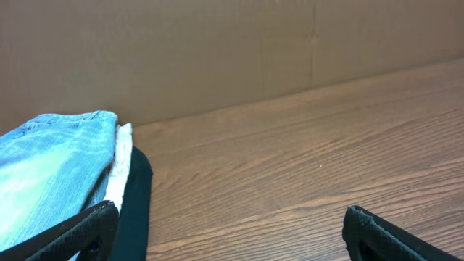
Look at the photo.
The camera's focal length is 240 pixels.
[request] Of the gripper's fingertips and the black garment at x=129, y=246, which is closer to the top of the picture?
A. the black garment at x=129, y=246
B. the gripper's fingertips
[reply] B.
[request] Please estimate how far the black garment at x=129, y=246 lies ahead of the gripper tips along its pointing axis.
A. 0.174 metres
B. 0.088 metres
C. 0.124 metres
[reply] C.
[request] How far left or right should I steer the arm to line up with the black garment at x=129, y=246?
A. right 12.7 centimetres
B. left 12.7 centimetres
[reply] B.
